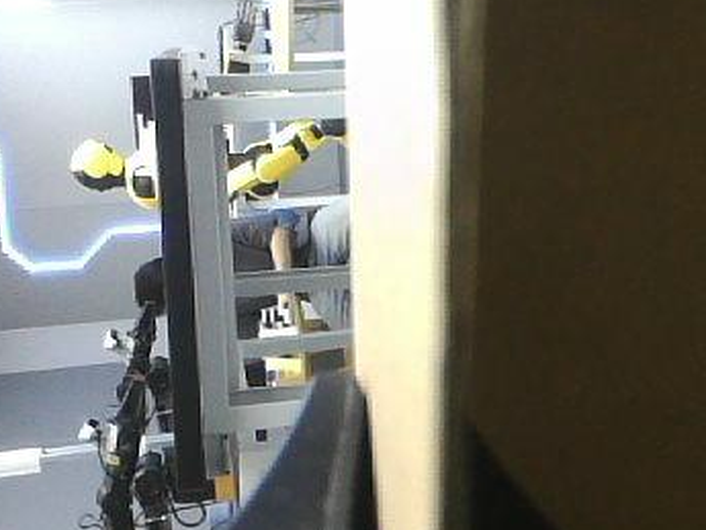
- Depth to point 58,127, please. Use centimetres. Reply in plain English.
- From where the picture was taken, point 58,127 is about 414.5 centimetres away.
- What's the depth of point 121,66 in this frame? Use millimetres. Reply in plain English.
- In this image, the depth of point 121,66 is roughly 4098 millimetres.
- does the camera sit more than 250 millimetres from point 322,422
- no
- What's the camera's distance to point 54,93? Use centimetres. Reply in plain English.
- Seen from the camera, point 54,93 lies at a depth of 409.9 centimetres.
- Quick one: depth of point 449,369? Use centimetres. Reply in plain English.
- Point 449,369 has a depth from the camera of 8.3 centimetres.
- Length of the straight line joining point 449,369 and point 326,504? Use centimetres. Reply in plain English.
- The segment joining point 449,369 and point 326,504 has a length of 1.7 centimetres.
